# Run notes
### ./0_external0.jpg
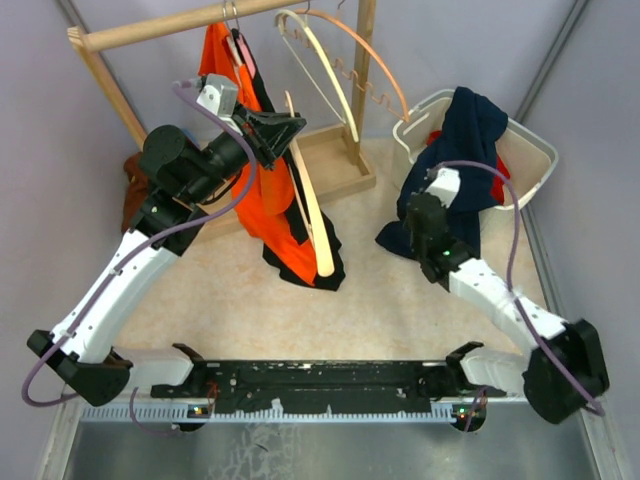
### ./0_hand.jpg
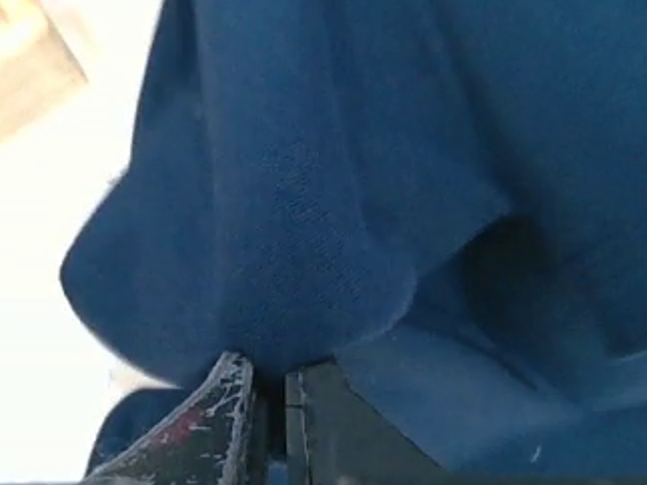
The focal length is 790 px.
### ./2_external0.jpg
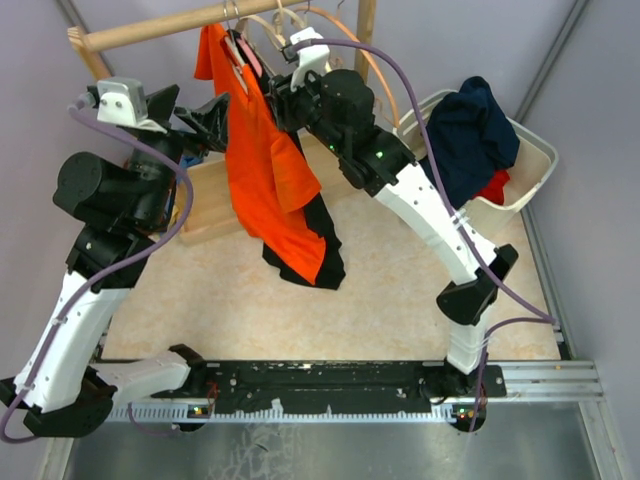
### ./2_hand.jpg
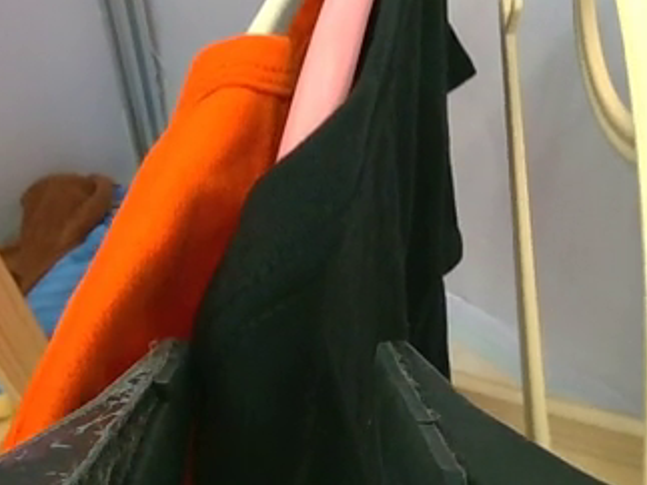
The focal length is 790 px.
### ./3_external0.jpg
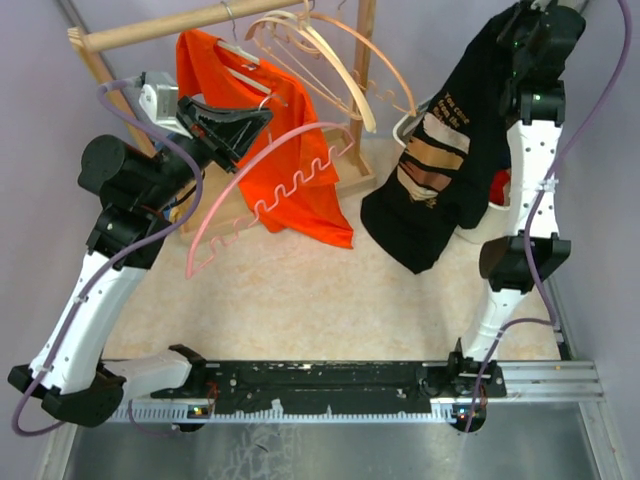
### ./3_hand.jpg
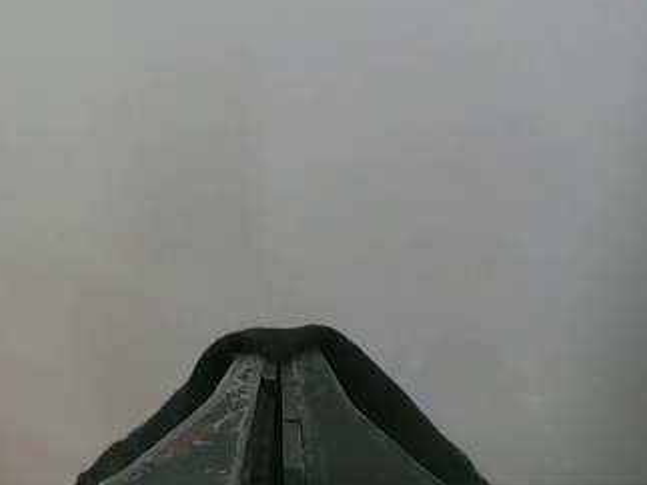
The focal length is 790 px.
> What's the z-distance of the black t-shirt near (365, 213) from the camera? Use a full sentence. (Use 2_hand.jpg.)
The black t-shirt near (365, 213) lies at roughly 15.8 cm from the camera.
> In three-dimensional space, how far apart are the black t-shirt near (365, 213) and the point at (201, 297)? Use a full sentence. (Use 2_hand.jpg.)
The estimated distance from the point at (201, 297) to the black t-shirt near (365, 213) is 3.6 cm.
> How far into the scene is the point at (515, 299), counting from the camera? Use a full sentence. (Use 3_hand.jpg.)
The point at (515, 299) appears at a camera distance of 44.8 cm.
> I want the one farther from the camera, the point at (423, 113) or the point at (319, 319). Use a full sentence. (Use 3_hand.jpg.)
Out of the point at (423, 113) and the point at (319, 319), the one further from the camera is the point at (319, 319).
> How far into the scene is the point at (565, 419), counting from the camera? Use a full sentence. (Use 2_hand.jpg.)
From the lens, the point at (565, 419) is about 61.0 cm away.
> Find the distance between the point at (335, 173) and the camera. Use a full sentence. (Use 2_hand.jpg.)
The point at (335, 173) has a depth from the camera of 15.2 cm.
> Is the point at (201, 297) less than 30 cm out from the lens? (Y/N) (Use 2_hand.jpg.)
Y
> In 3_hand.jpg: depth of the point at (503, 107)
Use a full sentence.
The distance from the camera to the point at (503, 107) comes out to 37.2 cm.
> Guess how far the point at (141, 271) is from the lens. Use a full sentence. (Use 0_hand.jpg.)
The point at (141, 271) appears at a camera distance of 17.9 cm.
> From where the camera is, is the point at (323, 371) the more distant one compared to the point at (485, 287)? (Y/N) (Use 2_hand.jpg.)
N
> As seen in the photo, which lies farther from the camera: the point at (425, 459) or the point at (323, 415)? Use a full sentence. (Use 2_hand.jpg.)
Out of the point at (425, 459) and the point at (323, 415), the one further from the camera is the point at (323, 415).
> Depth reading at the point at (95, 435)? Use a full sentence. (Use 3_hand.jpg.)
The point at (95, 435) appears at a camera distance of 46.4 cm.
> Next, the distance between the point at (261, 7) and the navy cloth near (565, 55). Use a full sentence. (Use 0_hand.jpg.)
The Euclidean distance from the point at (261, 7) to the navy cloth near (565, 55) measures 6.6 cm.
